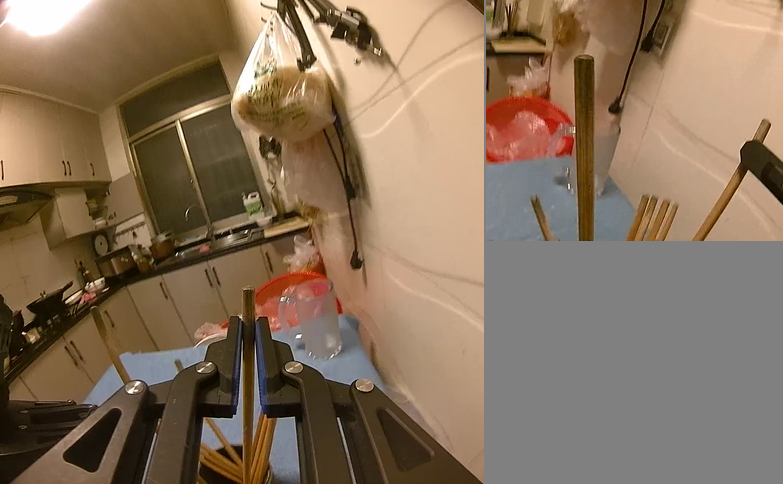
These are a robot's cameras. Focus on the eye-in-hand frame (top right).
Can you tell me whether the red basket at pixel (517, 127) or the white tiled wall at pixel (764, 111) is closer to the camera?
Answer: The white tiled wall.
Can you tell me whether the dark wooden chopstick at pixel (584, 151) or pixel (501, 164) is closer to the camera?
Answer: The dark wooden chopstick at pixel (584, 151).
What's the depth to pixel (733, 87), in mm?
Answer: 430mm.
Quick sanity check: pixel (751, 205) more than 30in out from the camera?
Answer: Nope.
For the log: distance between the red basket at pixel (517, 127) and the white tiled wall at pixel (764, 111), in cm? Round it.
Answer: 63cm.
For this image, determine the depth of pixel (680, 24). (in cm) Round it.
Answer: 53cm.
